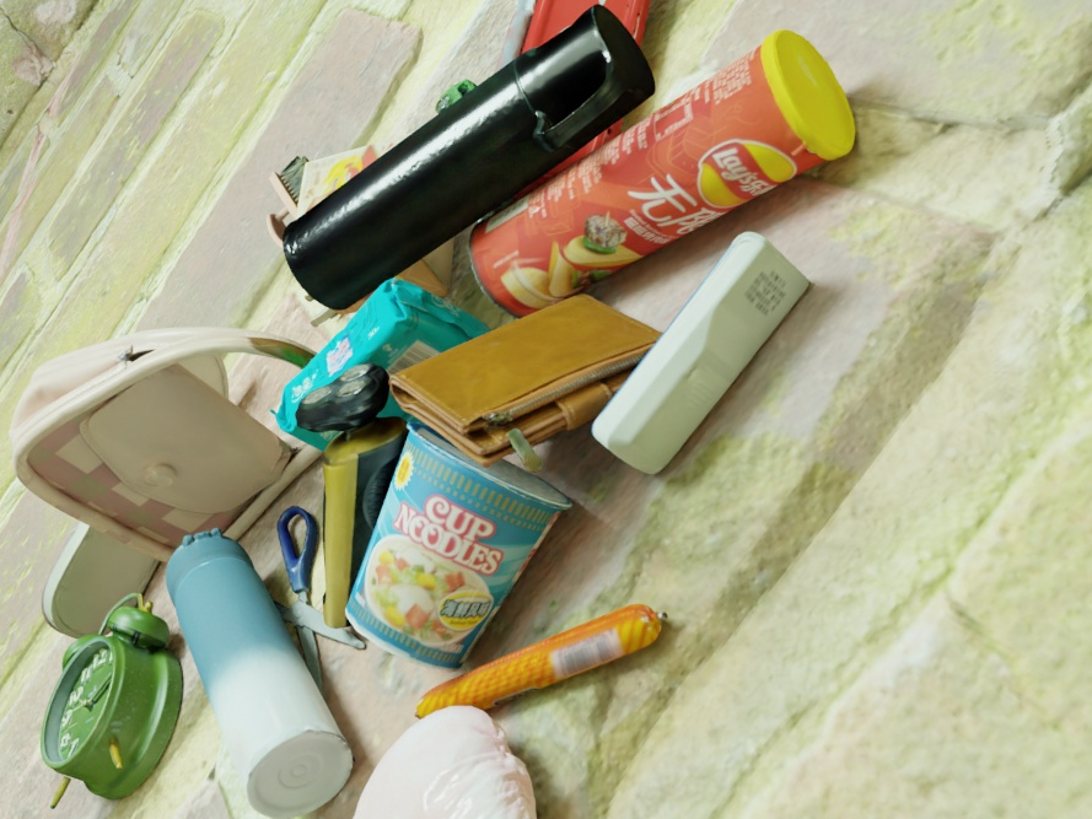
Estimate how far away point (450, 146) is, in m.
0.635
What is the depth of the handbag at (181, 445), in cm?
82.1
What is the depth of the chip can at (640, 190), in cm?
63.0
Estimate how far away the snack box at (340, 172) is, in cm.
82.2
